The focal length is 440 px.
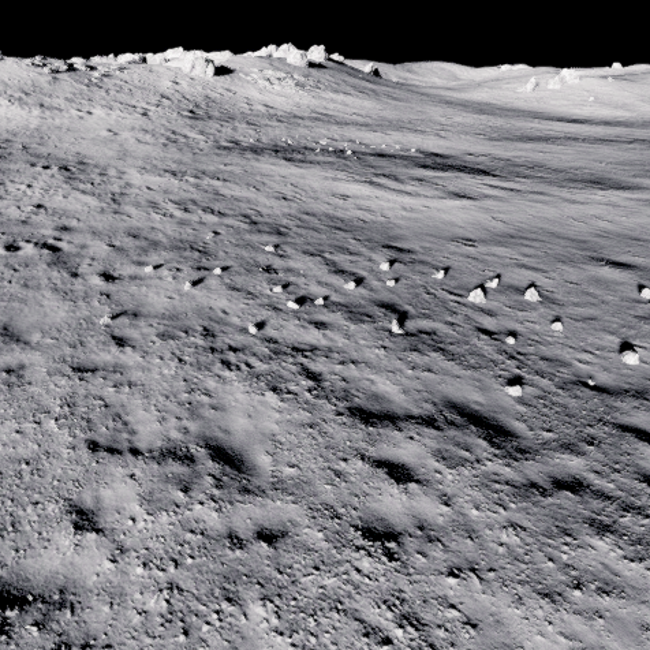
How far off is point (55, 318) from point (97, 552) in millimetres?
6101

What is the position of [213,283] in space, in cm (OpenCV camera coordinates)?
(-293, -108, 1114)

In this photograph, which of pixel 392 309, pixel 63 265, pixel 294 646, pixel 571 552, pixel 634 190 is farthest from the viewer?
pixel 634 190

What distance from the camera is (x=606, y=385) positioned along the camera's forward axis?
851 centimetres

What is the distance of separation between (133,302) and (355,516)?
7.26 meters

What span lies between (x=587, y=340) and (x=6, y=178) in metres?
23.3

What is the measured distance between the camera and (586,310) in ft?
36.7

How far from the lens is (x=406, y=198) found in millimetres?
19957

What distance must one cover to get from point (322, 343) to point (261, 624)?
17.7 ft

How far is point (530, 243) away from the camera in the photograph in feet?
50.6

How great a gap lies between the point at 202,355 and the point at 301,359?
75.4 inches

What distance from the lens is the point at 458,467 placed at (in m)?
6.42

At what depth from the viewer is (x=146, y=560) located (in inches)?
188

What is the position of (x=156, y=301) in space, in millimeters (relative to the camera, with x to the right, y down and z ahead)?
(-4063, -571, 10103)

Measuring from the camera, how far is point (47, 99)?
37.8 meters

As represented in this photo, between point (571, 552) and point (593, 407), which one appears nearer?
point (571, 552)

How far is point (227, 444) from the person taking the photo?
6403mm

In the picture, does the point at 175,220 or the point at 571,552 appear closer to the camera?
the point at 571,552

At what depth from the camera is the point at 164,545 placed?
495 centimetres

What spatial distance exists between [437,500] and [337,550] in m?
1.55

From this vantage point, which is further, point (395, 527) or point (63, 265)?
point (63, 265)

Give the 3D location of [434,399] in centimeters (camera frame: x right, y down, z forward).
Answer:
(185, 128, 775)

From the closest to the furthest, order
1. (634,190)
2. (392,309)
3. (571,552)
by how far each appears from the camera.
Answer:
1. (571,552)
2. (392,309)
3. (634,190)
